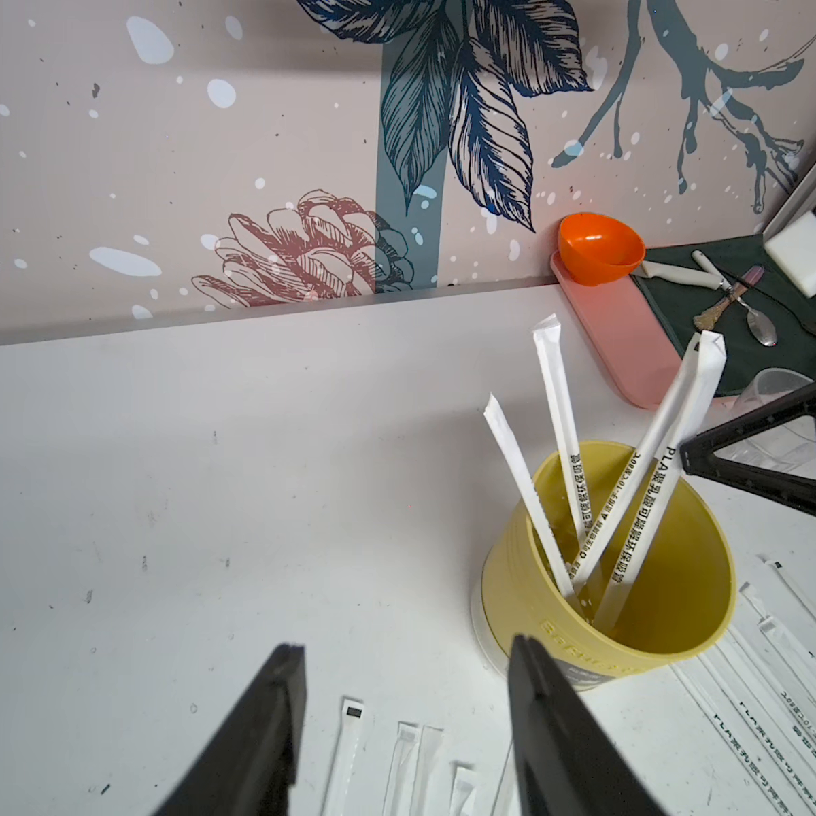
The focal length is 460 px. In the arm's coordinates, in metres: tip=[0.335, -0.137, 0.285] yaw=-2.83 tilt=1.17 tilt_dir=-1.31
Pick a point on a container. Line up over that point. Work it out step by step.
Container: pixel (672, 621)
Where the gripper would land: (362, 760)
Error right in the image ≈ 0.177 m
Error up in the image ≈ 0.056 m
Image right, in the arm's axes = (cos(yaw), sin(yaw)) = (cos(-2.83), sin(-2.83)) = (-0.952, -0.307)
Image up, in the arm's axes = (-sin(yaw), cos(yaw)) = (0.307, -0.952)
Move = error right × image right + error up × image up = 0.177 × (-0.952, -0.307) + 0.056 × (0.307, -0.952) = (-0.151, -0.108) m
Goal = tip + move = (0.335, -0.137) + (-0.151, -0.108) = (0.184, -0.245) m
Distance to move = √((-0.151)² + (-0.108)²) = 0.186 m
Already lined up (within 0.02 m)? 0.186 ≥ 0.02, so no
